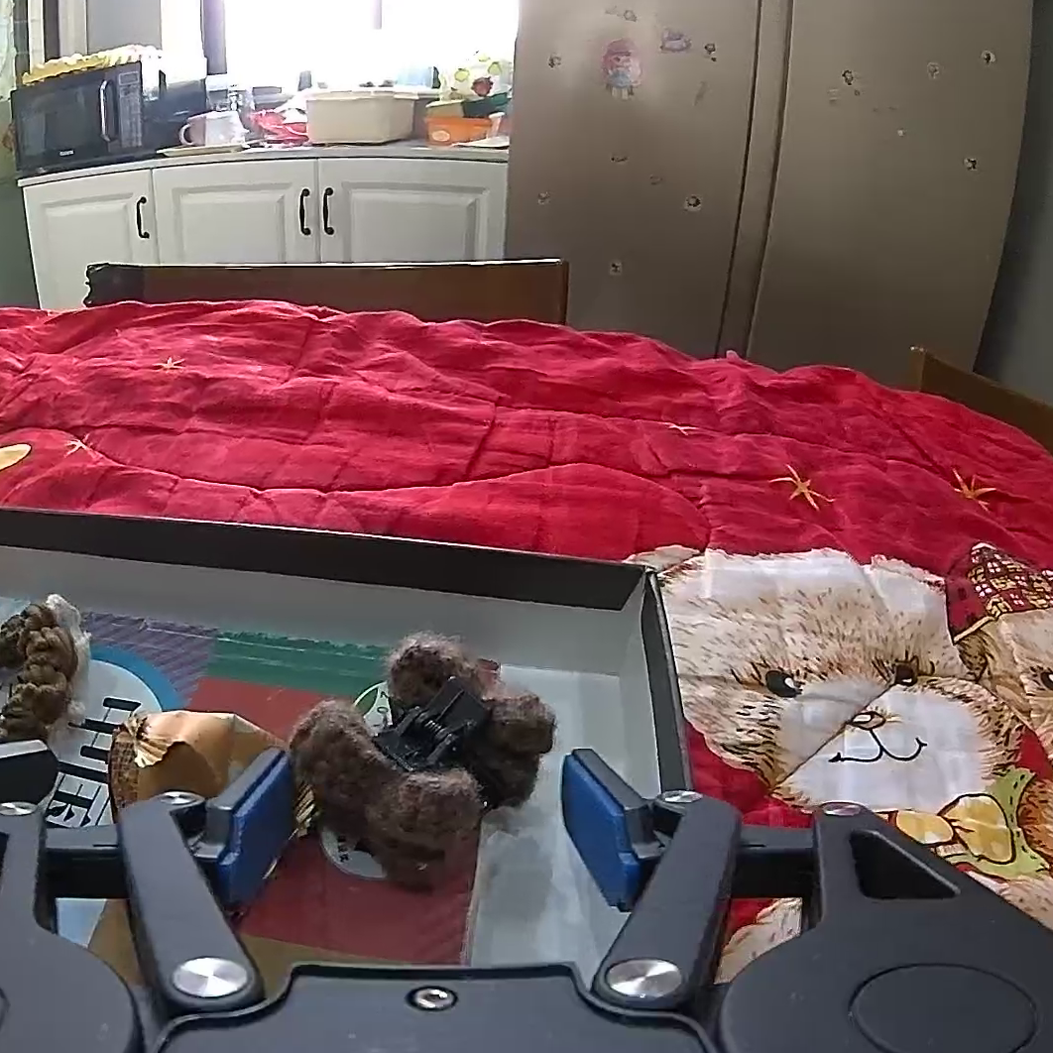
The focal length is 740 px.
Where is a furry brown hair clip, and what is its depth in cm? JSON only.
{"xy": [410, 789], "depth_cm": 14.7}
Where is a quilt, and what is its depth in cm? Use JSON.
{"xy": [911, 624], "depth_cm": 23.3}
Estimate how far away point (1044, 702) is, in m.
0.20
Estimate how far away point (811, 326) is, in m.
1.12
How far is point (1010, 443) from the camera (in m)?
0.37
